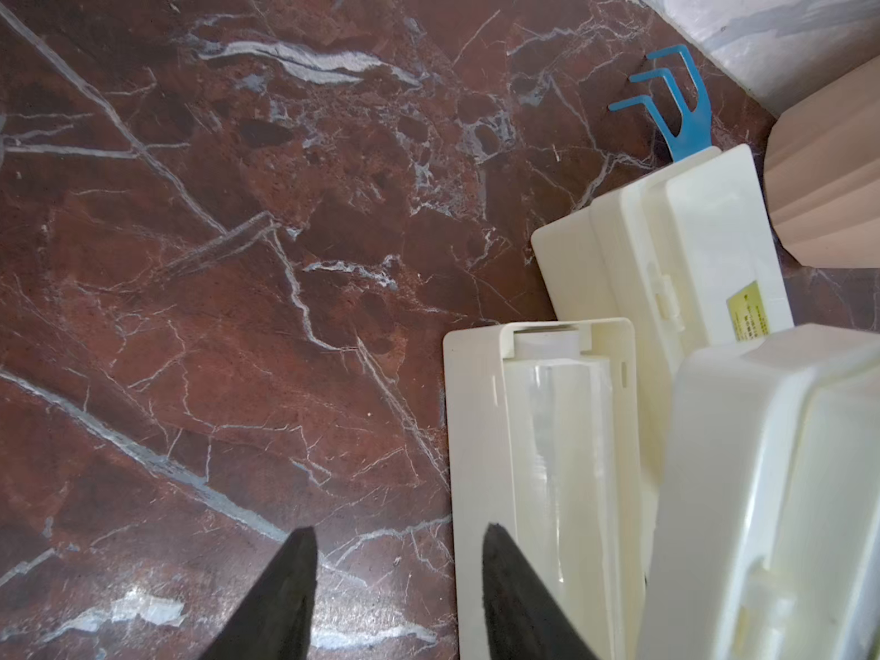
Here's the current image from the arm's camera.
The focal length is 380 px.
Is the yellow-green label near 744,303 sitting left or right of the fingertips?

right

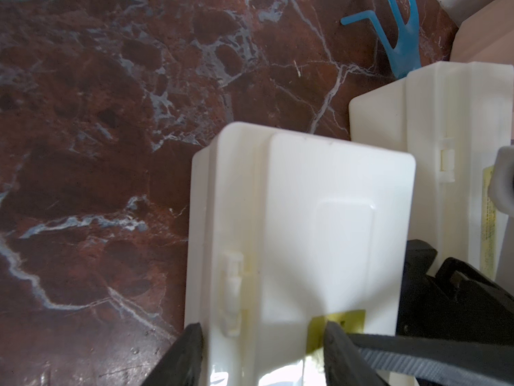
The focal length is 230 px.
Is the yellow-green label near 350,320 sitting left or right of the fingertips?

right

